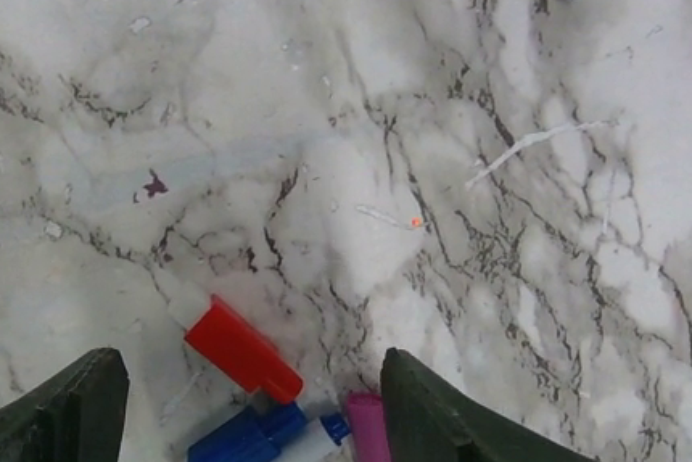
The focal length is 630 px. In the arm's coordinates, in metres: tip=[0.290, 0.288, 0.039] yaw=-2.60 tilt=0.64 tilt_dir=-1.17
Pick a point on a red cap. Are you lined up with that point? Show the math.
Red cap: at (222, 335)
Where the gripper would land if it went straight down: (247, 349)
Offset right in the picture: about -0.007 m
Offset up in the picture: about 0.004 m
Picture right, in the arm's axes = (cos(yaw), sin(yaw)) = (cos(-2.60), sin(-2.60)) = (-0.857, -0.516)
Picture up, in the arm's axes = (-sin(yaw), cos(yaw)) = (0.516, -0.857)
Move = offset right * picture right + offset up * picture up = -0.007 * (-0.857, -0.516) + 0.004 * (0.516, -0.857) = (0.008, 0.000) m
New position = tip + move = (0.290, 0.288) + (0.008, 0.000) = (0.298, 0.288) m
Distance to move = sqrt(0.008^2 + 0.000^2) = 0.008 m
Lined up (within 0.02 m)? 0.008 < 0.02, so yes
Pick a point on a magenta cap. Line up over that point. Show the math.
Magenta cap: at (364, 408)
Where the gripper would land if it went straight down: (247, 349)
Offset right in the picture: about 0.031 m
Offset up in the picture: about -0.019 m
Picture right, in the arm's axes = (cos(yaw), sin(yaw)) = (cos(-2.60), sin(-2.60)) = (-0.857, -0.516)
Picture up, in the arm's axes = (-sin(yaw), cos(yaw)) = (0.516, -0.857)
Move = offset right * picture right + offset up * picture up = 0.031 * (-0.857, -0.516) + (-0.019) * (0.516, -0.857) = (-0.036, 0.000) m
New position = tip + move = (0.290, 0.288) + (-0.036, 0.000) = (0.254, 0.288) m
Distance to move = sqrt((-0.036)^2 + 0.000^2) = 0.036 m
Already lined up (within 0.02 m)? 0.036 >= 0.02, so no
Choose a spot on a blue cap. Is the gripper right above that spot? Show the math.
Blue cap: at (250, 440)
Where the gripper would land if it went straight down: (247, 349)
Offset right in the picture: about 0.000 m
Offset up in the picture: about -0.027 m
Picture right, in the arm's axes = (cos(yaw), sin(yaw)) = (cos(-2.60), sin(-2.60)) = (-0.857, -0.516)
Picture up, in the arm's axes = (-sin(yaw), cos(yaw)) = (0.516, -0.857)
Move = offset right * picture right + offset up * picture up = 0.000 * (-0.857, -0.516) + (-0.027) * (0.516, -0.857) = (-0.014, 0.023) m
New position = tip + move = (0.290, 0.288) + (-0.014, 0.023) = (0.276, 0.311) m
Distance to move = sqrt((-0.014)^2 + 0.023^2) = 0.027 m
Lined up (within 0.02 m)? 0.027 >= 0.02, so no
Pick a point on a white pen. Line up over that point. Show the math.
White pen: at (325, 432)
Where the gripper would land if it went straight down: (247, 349)
Offset right in the picture: about 0.020 m
Offset up in the picture: about -0.026 m
Picture right, in the arm's axes = (cos(yaw), sin(yaw)) = (cos(-2.60), sin(-2.60)) = (-0.857, -0.516)
Picture up, in the arm's axes = (-sin(yaw), cos(yaw)) = (0.516, -0.857)
Move = offset right * picture right + offset up * picture up = 0.020 * (-0.857, -0.516) + (-0.026) * (0.516, -0.857) = (-0.031, 0.012) m
New position = tip + move = (0.290, 0.288) + (-0.031, 0.012) = (0.259, 0.300) m
Distance to move = sqrt((-0.031)^2 + 0.012^2) = 0.033 m
Already lined up (within 0.02 m)? 0.033 >= 0.02, so no
